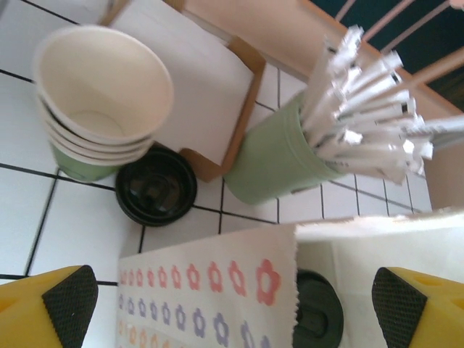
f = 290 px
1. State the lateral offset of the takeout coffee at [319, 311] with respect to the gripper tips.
8 centimetres right
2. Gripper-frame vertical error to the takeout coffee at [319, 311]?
16 centimetres down
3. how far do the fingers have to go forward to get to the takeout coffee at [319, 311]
approximately 11 centimetres
